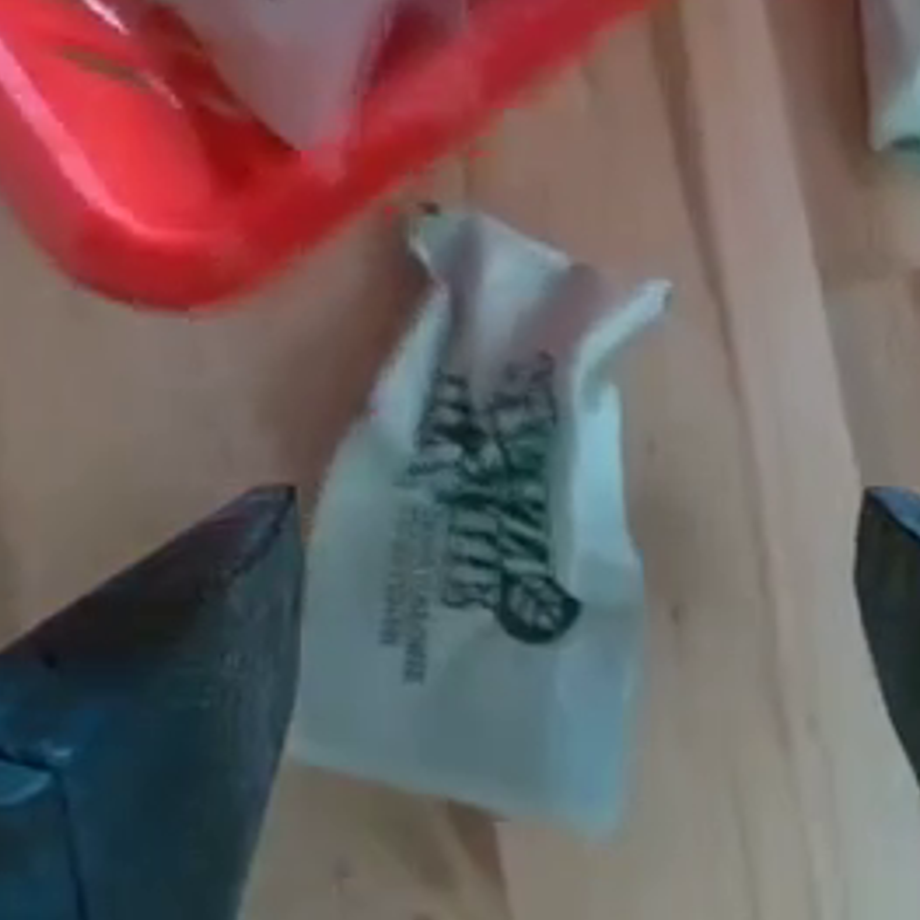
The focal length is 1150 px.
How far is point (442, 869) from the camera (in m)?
0.119
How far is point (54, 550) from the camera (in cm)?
12.0
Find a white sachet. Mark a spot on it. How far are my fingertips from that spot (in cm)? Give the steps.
Where the fingertips would meet: at (596, 531), depth: about 10.9 cm
White sachet: at (473, 571), depth: about 11.7 cm
Forward = object depth - fingertip depth = 11.7 - 10.9 = 0.8 cm
Right of the fingertips: about -1.2 cm
Down from the fingertips: about 0.6 cm
Total distance = sqrt(forward^2 + right^2 + down^2) = sqrt(0.8^2 + (-1.2)^2 + 0.6^2) = 1.6 cm
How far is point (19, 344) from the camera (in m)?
0.121
